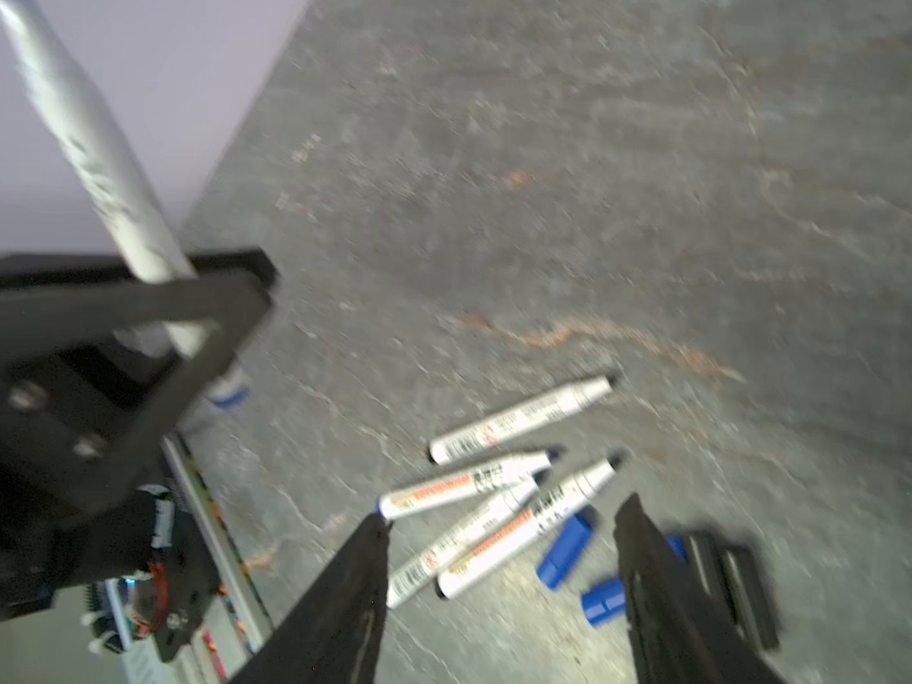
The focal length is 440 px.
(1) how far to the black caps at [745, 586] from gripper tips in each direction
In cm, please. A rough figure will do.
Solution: right by 10, down by 10 and forward by 5
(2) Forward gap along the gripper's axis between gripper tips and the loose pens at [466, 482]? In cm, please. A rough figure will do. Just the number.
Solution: 12
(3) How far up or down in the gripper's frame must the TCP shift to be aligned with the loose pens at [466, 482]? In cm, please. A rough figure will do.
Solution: down by 12
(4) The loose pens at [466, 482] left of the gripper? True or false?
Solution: True.
